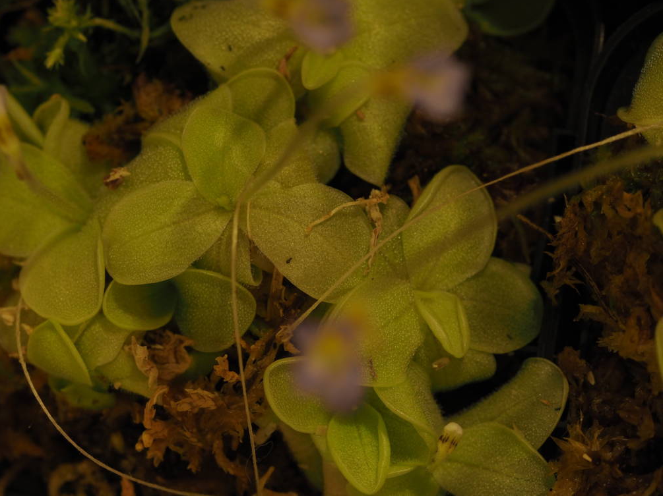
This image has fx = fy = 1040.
[request] Teleop here, how wide is the rosette of leaves @ (212, 189) so I can set the jaws (millimeters)? Number only.
[reply] 47
[request] With the gripper opened to 25 millimeters, will the purple flower @ (330, 364) fit between the fingers? Reply YES or NO.
[reply] YES
[request] What is the true 3D distance from the purple flower @ (330, 364) to the rosette of leaves @ (212, 189) (millimeters)? Number only.
[reply] 42
